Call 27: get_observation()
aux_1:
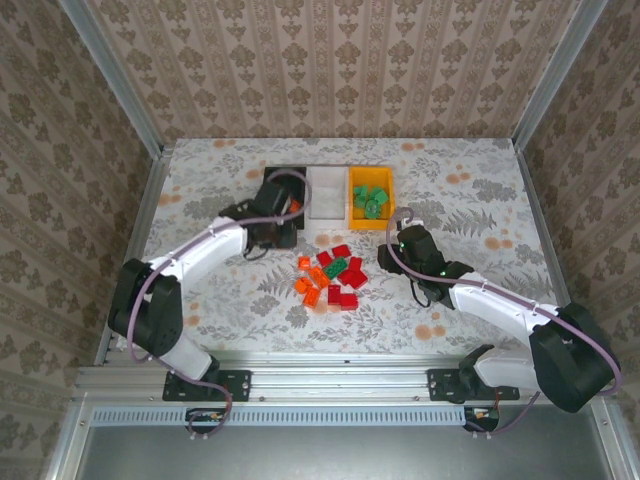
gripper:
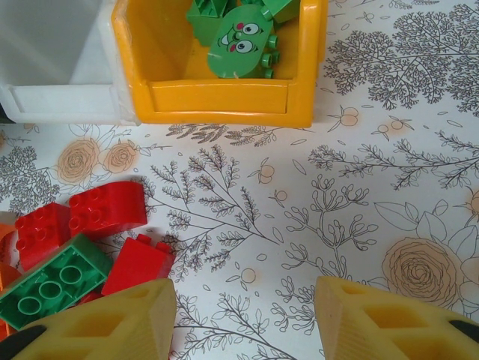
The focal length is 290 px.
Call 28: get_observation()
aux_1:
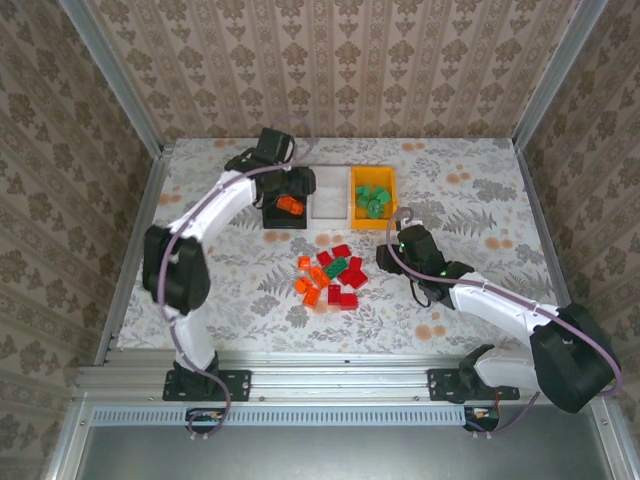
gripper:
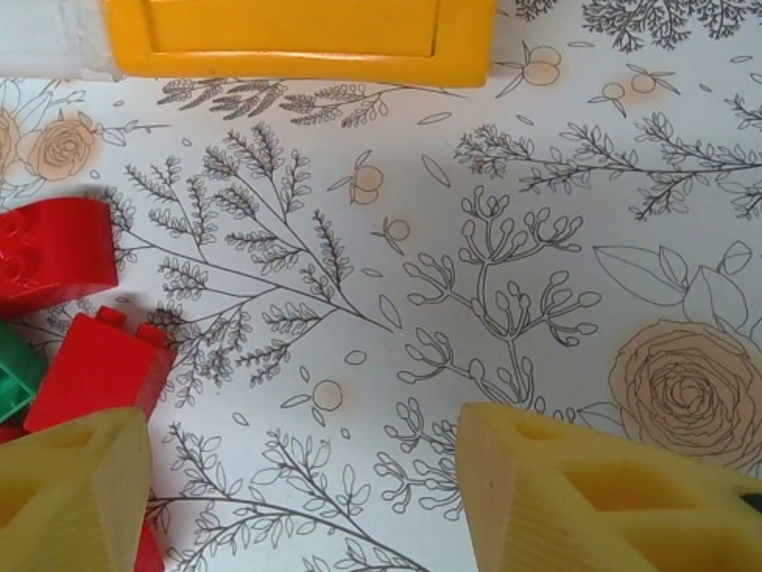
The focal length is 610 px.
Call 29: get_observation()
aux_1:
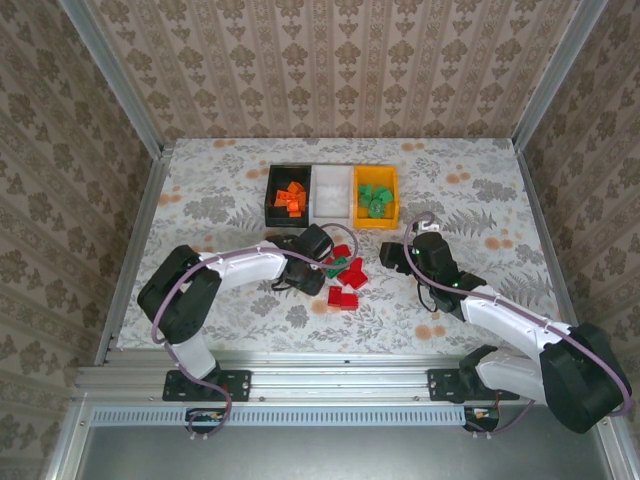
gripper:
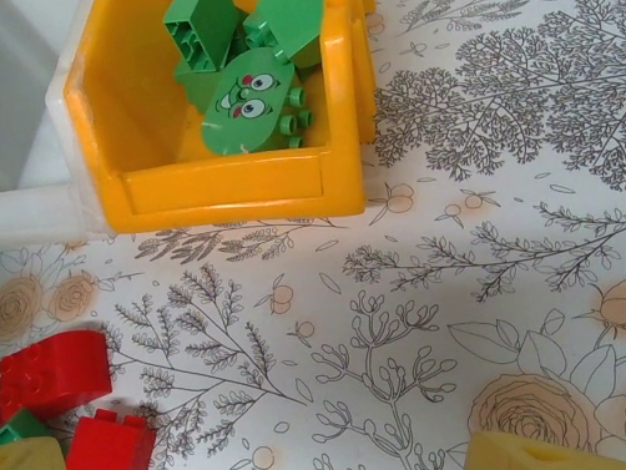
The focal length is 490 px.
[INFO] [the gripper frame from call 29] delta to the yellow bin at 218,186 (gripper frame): Left: 0.017 meters, then up: 0.018 meters, then forward: 0.131 meters.
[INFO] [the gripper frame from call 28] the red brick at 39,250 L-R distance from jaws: Left: 0.085 meters.
